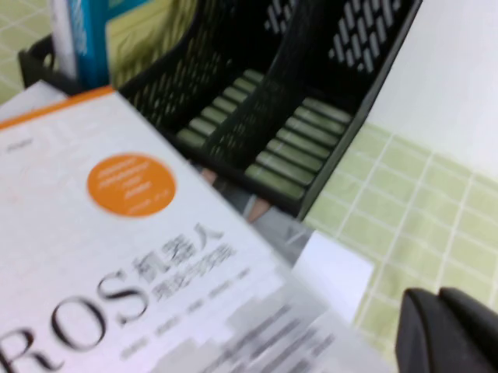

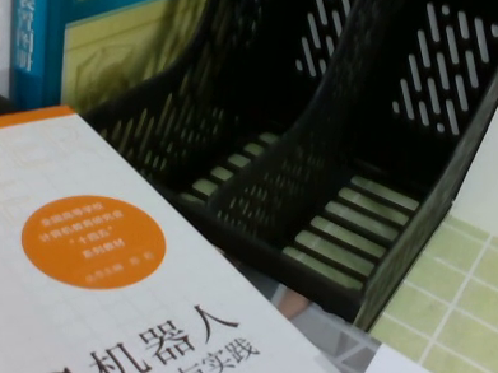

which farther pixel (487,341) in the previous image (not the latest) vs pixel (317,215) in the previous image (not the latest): pixel (317,215) in the previous image (not the latest)
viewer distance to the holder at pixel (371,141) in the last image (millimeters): 513
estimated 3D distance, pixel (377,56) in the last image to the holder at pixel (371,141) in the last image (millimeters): 88
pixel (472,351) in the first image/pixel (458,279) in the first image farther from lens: pixel (458,279) in the first image
